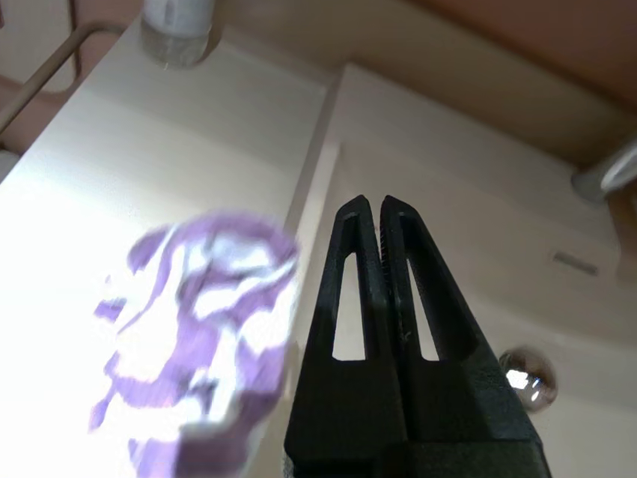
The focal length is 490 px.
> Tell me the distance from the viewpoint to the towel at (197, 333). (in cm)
26.8 centimeters
